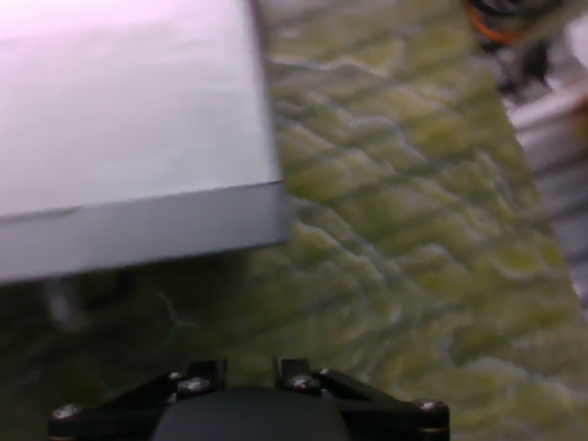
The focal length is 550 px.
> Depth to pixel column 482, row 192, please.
50.9 centimetres
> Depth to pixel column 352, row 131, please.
50.4 centimetres
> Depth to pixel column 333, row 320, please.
48.6 centimetres
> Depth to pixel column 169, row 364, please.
46.9 centimetres
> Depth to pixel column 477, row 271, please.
50.2 centimetres
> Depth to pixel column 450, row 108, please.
51.4 centimetres
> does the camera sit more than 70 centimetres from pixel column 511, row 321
no
